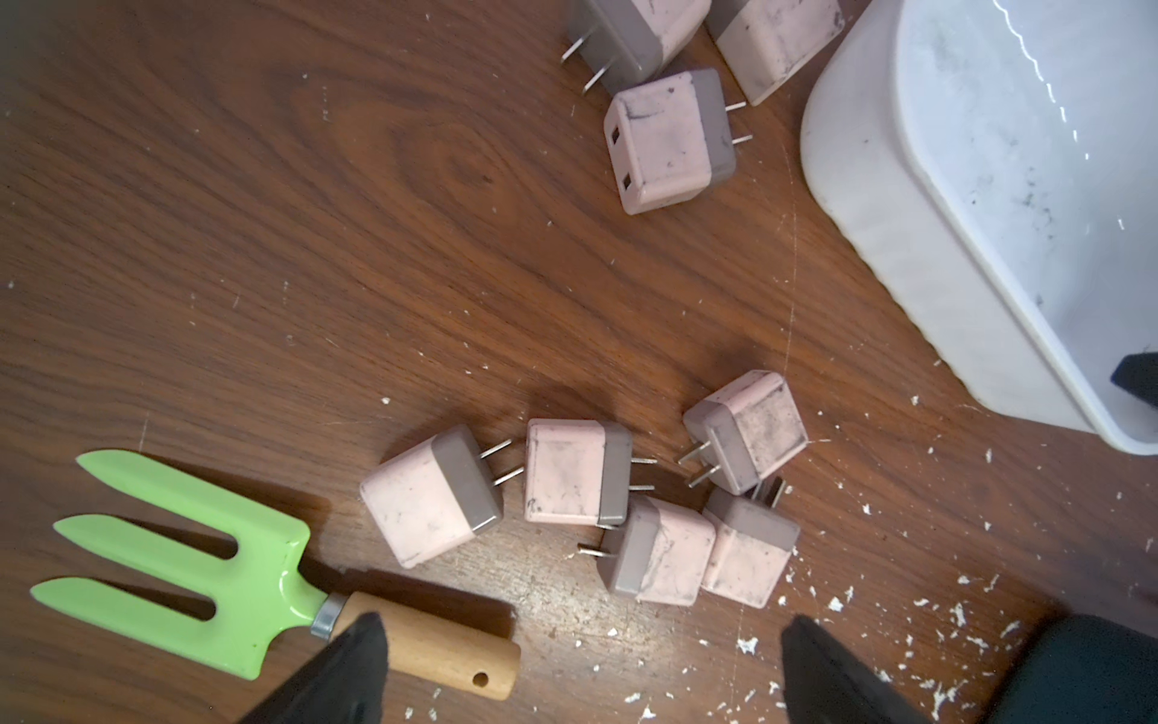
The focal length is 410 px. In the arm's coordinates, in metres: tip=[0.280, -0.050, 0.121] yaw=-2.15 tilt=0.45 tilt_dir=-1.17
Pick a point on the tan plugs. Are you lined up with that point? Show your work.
Tan plugs: at (582, 495)
Where the gripper would land: (530, 490)
Gap right in the image ≈ 0.023 m
Gap up in the image ≈ -0.004 m
Image right, in the arm's axes = (cos(yaw), sin(yaw)) = (cos(-2.15), sin(-2.15)) = (-0.547, -0.837)
Image up, in the arm's axes = (-sin(yaw), cos(yaw)) = (0.837, -0.547)
Move = gap right * image right + gap up * image up = 0.023 * (-0.547, -0.837) + (-0.004) * (0.837, -0.547) = (-0.016, -0.017) m
Target = tip + move = (0.280, -0.050) + (-0.016, -0.017) = (0.264, -0.067) m
Distance to move = sqrt((-0.016)^2 + (-0.017)^2) = 0.023 m
Lined up (within 0.02 m)? 0.023 >= 0.02, so no
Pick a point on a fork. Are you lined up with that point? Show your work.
Fork: at (187, 564)
Where the gripper would land: (530, 490)
Gap right in the image ≈ -0.135 m
Gap up in the image ≈ -0.024 m
Image right, in the arm's axes = (cos(yaw), sin(yaw)) = (cos(-2.15), sin(-2.15)) = (-0.547, -0.837)
Image up, in the arm's axes = (-sin(yaw), cos(yaw)) = (0.837, -0.547)
Move = gap right * image right + gap up * image up = -0.135 * (-0.547, -0.837) + (-0.024) * (0.837, -0.547) = (0.054, 0.126) m
Target = tip + move = (0.280, -0.050) + (0.054, 0.126) = (0.334, 0.076) m
Distance to move = sqrt(0.054^2 + 0.126^2) = 0.137 m
Lined up (within 0.02 m)? 0.137 >= 0.02, so no
